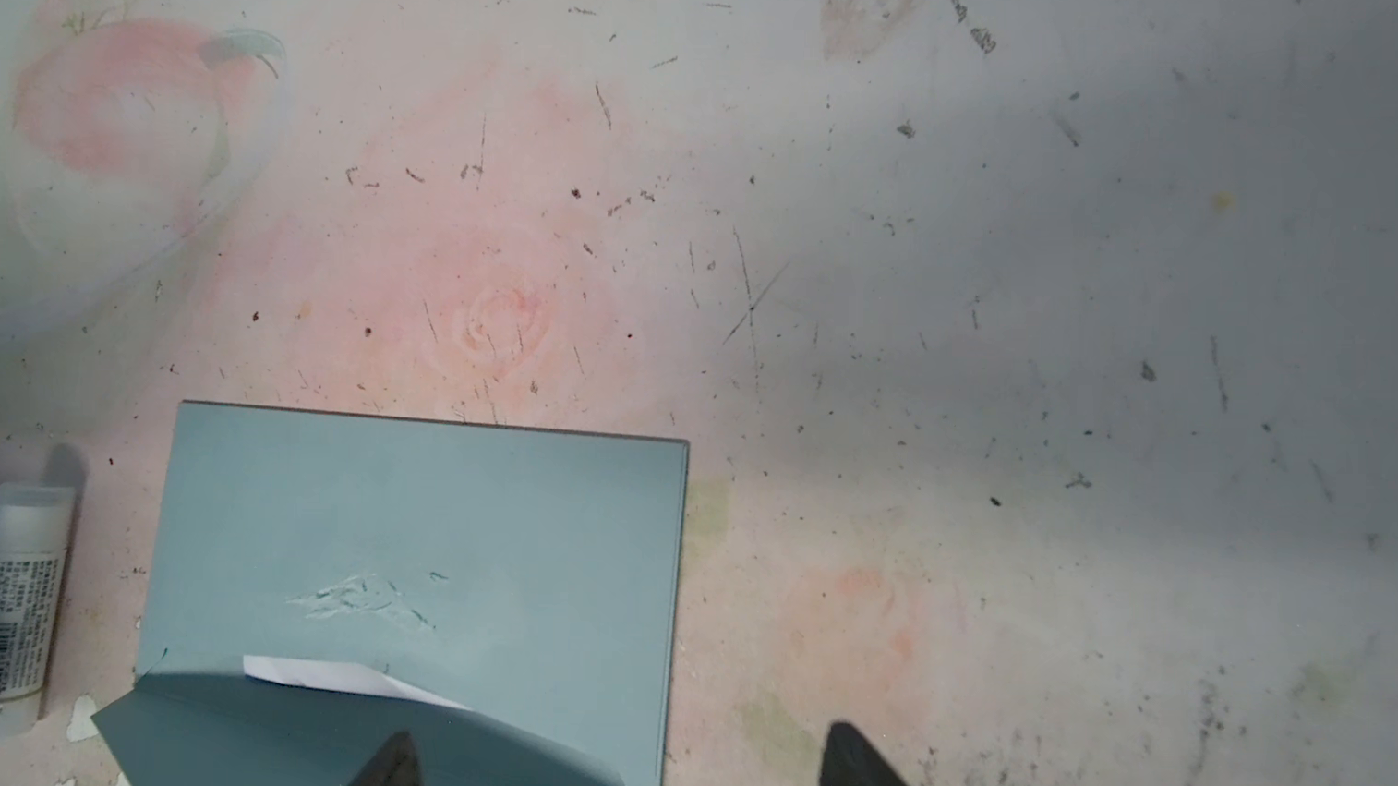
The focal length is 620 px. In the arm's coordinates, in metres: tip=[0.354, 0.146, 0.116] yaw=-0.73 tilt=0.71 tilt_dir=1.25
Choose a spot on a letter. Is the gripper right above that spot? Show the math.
Letter: at (335, 674)
Where the gripper would land: (715, 639)
Gap right in the image ~ -0.138 m
Gap up in the image ~ -0.018 m
Image right, in the arm's axes = (cos(yaw), sin(yaw)) = (cos(-0.73), sin(-0.73)) = (0.745, -0.667)
Image up, in the arm's axes = (-sin(yaw), cos(yaw)) = (0.667, 0.745)
Move = gap right * image right + gap up * image up = -0.138 * (0.745, -0.667) + (-0.018) * (0.667, 0.745) = (-0.115, 0.079) m
New position = tip + move = (0.354, 0.146) + (-0.115, 0.079) = (0.239, 0.225) m
Length of the move = sqrt((-0.115)**2 + 0.079**2) = 0.140 m
Lined up (within 0.02 m)? 0.140 >= 0.02, so no
